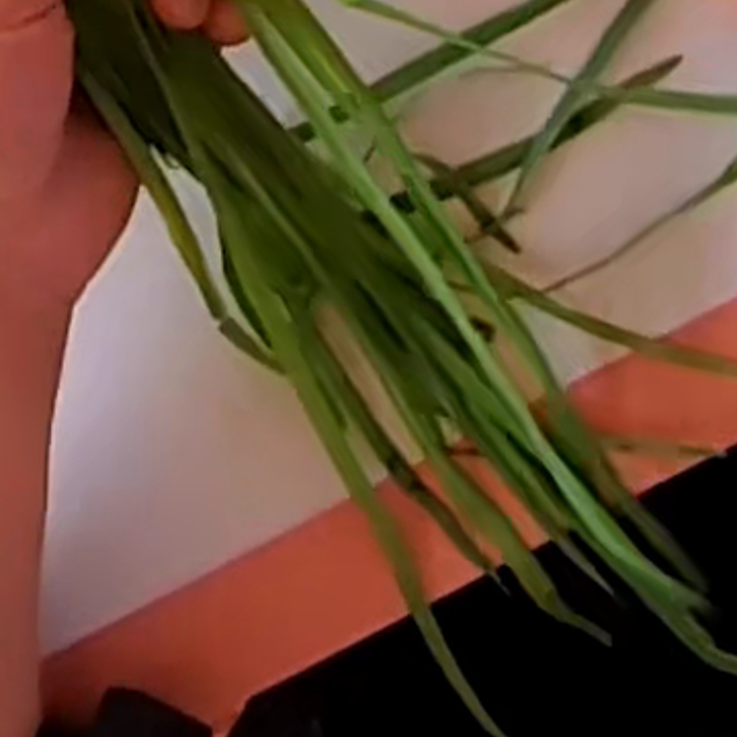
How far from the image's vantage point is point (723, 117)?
38.0 cm

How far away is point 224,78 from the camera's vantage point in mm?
344

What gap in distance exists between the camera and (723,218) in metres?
0.386

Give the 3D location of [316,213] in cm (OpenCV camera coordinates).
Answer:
(-1.3, -3.8, 35.8)

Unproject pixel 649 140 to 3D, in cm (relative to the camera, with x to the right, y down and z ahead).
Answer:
(7.3, -5.9, 38.3)

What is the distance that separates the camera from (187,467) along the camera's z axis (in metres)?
0.386

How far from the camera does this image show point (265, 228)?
14.05 inches

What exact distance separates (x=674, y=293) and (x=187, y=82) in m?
0.139

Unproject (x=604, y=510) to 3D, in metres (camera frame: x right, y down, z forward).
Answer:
(0.061, 0.037, 0.388)

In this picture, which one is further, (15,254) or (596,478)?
(596,478)

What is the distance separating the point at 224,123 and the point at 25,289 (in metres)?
0.062

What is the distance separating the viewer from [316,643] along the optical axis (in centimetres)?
39.5

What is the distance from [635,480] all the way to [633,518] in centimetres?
1.0

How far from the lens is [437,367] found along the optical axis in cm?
37.6

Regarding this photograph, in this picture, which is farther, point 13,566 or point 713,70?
point 713,70

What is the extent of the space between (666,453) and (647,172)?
0.073 metres

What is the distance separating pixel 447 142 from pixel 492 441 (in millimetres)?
78

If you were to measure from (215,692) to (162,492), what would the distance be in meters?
0.056

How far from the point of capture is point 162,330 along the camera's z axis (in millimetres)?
380

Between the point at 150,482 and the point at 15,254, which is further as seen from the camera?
the point at 150,482

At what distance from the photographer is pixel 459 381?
0.377m
